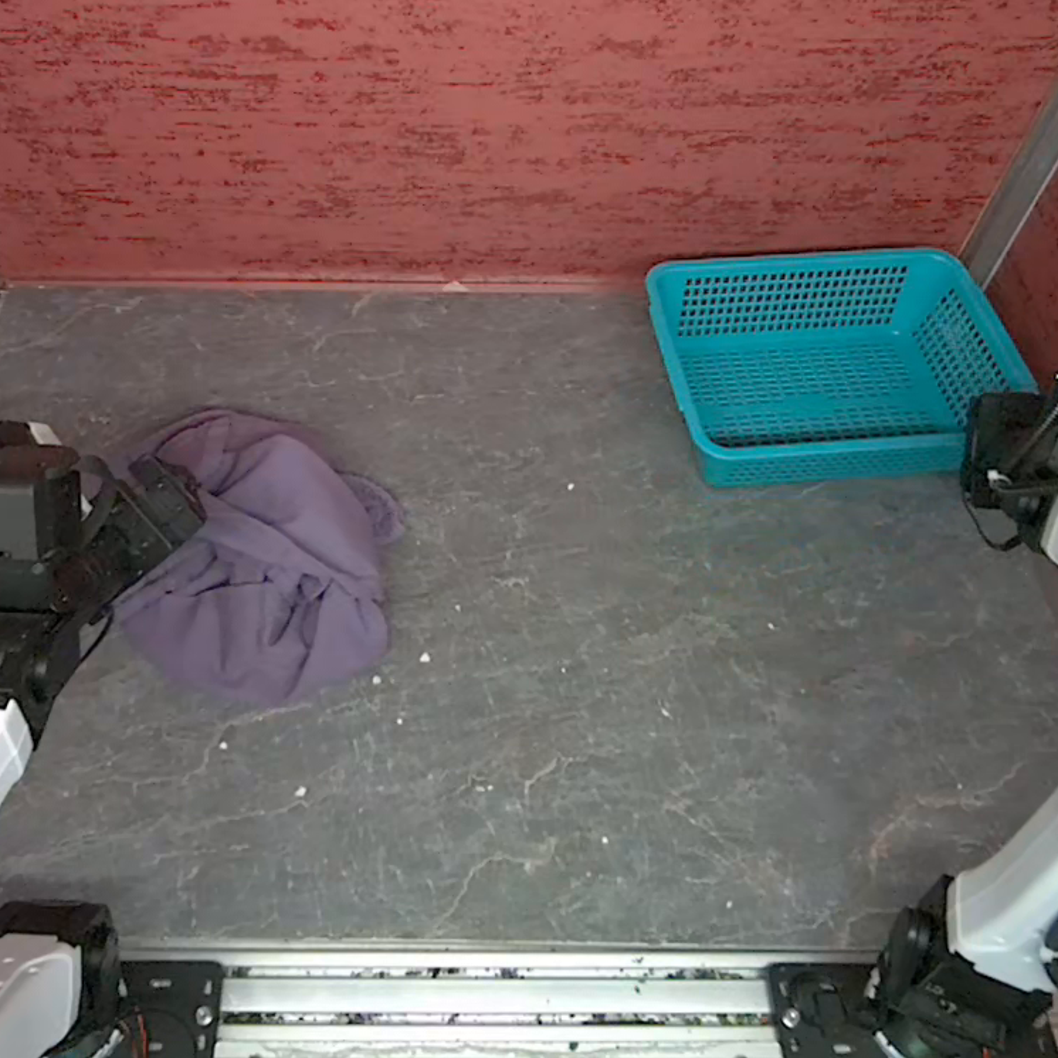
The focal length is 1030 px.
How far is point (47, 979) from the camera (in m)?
0.618
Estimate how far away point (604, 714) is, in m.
0.915
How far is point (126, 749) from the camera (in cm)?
88.9
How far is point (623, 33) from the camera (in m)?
1.000
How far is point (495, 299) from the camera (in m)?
1.236
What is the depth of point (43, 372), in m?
1.160
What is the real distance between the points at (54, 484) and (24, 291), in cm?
71.2
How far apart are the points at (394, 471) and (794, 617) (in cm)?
41.6
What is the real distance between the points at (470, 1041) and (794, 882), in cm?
28.5
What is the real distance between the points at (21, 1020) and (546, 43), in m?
0.891
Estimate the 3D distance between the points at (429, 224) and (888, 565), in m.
0.608
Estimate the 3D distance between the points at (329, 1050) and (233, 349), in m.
0.703
